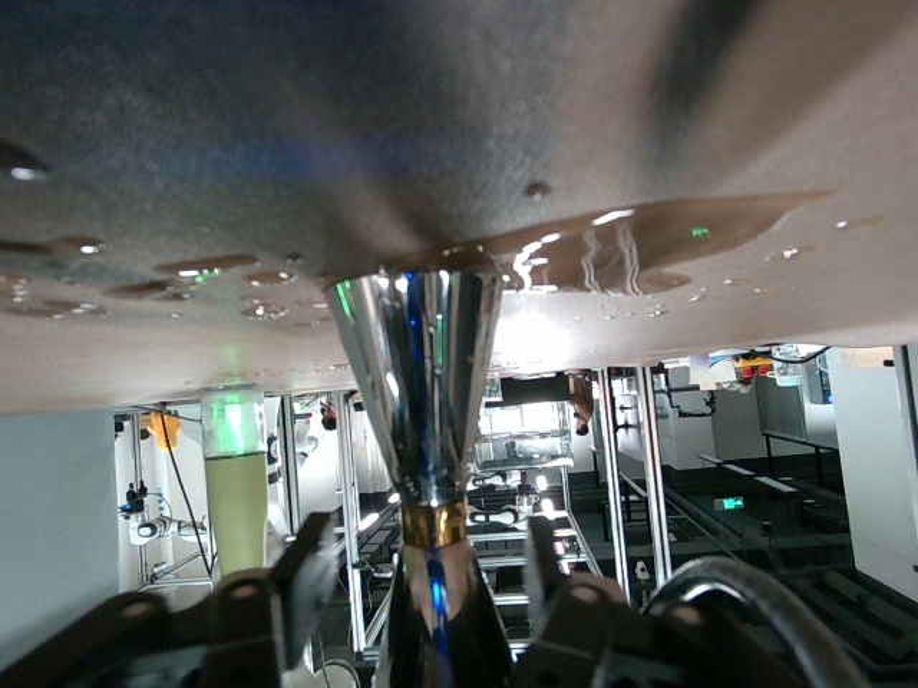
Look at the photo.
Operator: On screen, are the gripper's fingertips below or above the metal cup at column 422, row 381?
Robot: below
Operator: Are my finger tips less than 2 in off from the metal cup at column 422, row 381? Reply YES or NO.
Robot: NO
